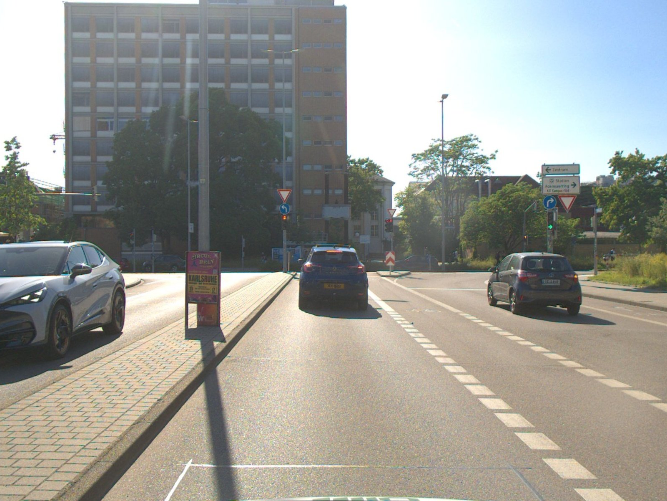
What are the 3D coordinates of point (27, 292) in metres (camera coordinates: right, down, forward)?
(-4.14, 0.54, 9.09)

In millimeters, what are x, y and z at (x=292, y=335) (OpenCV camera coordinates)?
(-739, 1436, 12023)

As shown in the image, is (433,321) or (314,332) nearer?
(314,332)

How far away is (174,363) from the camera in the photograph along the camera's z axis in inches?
321

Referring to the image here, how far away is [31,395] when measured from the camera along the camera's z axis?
6322 millimetres

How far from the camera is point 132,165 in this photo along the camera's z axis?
249 ft

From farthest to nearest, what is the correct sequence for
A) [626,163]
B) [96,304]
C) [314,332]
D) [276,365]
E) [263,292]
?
1. [626,163]
2. [263,292]
3. [314,332]
4. [96,304]
5. [276,365]

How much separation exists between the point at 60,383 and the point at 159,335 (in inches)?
144

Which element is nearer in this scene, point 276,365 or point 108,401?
point 108,401

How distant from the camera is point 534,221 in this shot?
65.9 m

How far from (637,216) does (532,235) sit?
12030 mm

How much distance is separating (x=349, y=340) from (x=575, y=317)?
7345 mm

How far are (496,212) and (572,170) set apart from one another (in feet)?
121

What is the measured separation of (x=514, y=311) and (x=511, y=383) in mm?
9821

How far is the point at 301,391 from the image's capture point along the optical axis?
7.43 m

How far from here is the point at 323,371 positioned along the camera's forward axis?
8.57 m

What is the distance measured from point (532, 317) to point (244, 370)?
958cm

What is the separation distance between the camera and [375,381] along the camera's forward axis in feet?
26.2

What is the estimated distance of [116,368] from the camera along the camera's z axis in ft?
25.3

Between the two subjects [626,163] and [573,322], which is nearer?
[573,322]

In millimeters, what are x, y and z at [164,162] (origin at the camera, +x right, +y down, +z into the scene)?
(-18601, -9266, 74164)

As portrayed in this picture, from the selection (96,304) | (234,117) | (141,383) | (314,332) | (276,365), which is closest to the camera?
(141,383)

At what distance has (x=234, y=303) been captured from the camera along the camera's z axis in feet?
55.2
